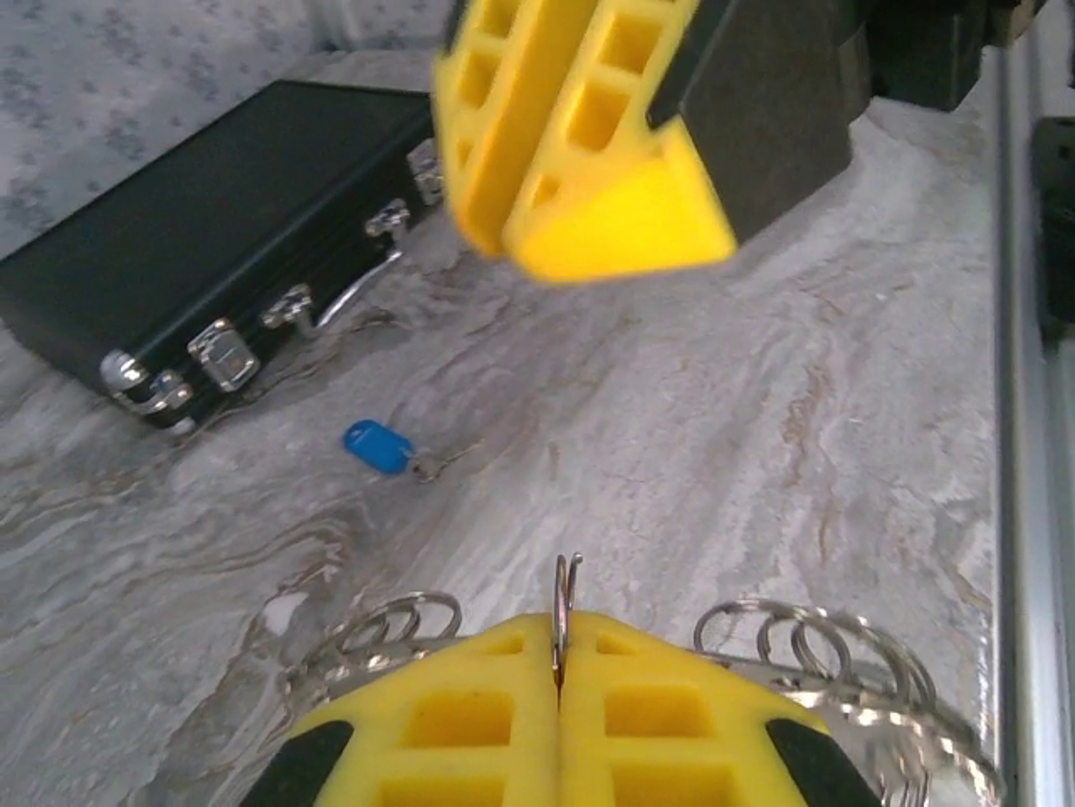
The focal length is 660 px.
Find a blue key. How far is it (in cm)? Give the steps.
Position in the image: (378, 448)
Endpoints: (368, 466), (388, 427)
Size in the image = sqrt((388 - 368)^2 + (466 - 427)^2) = 44 px
True size: about 2.4 cm
Distance = focal length * true size / size in the image = 660 * 2.4 / 44 = 36.0 cm
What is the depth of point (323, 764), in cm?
5.8
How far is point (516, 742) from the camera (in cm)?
6.1
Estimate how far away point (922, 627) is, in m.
0.254
